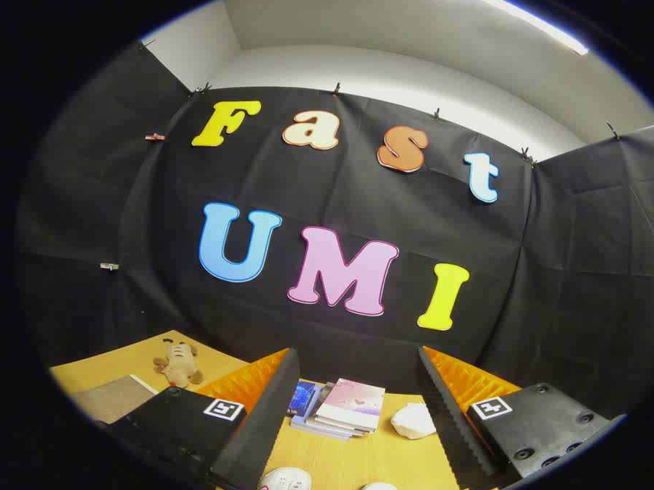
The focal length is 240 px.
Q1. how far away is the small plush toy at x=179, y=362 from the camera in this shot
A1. 0.549 m

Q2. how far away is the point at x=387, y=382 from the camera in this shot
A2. 0.791 m

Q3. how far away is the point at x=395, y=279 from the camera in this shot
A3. 0.830 m

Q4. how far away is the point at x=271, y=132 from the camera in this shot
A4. 0.913 m

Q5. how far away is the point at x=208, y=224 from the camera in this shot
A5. 0.888 m

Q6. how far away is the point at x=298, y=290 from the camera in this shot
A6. 0.843 m

